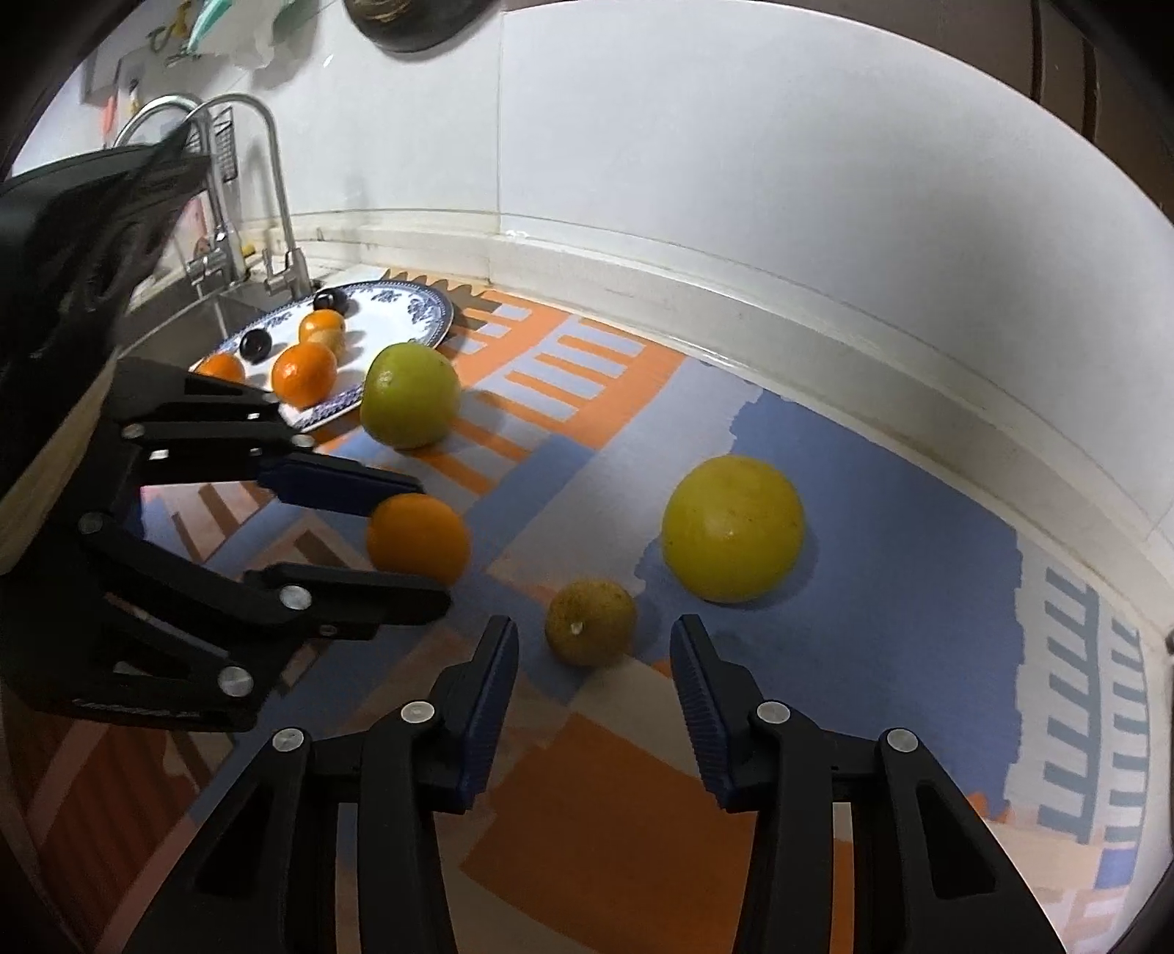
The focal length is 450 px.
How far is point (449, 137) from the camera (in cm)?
27.2
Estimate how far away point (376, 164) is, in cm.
32.4
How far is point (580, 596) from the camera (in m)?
0.131
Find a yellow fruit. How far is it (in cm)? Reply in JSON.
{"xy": [731, 528], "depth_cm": 13.2}
